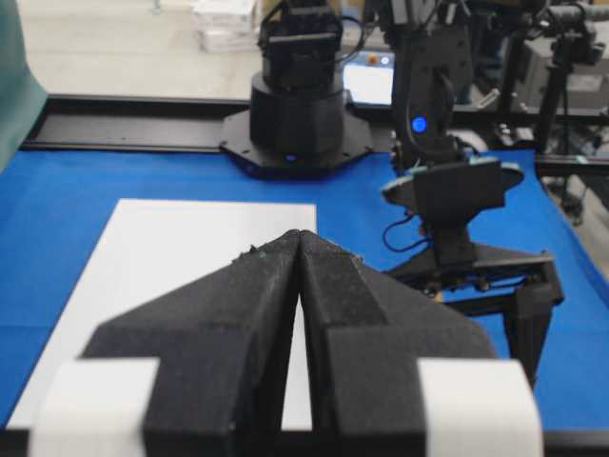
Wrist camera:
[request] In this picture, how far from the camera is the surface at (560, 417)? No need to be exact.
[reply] 4 in
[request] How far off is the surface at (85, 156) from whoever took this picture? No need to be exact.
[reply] 28 in
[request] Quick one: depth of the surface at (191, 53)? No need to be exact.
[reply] 141 in
